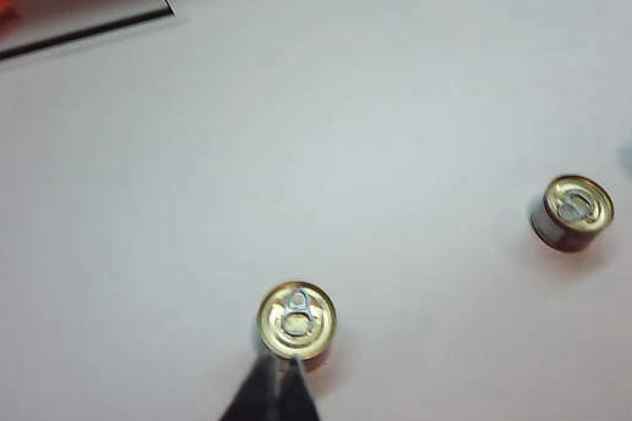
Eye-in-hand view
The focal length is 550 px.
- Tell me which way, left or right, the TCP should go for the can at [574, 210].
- The answer is right.
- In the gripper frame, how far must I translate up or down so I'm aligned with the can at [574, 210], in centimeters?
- Move the gripper 17.6 cm down.
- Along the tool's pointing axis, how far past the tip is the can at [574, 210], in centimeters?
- 30.8 cm or so.
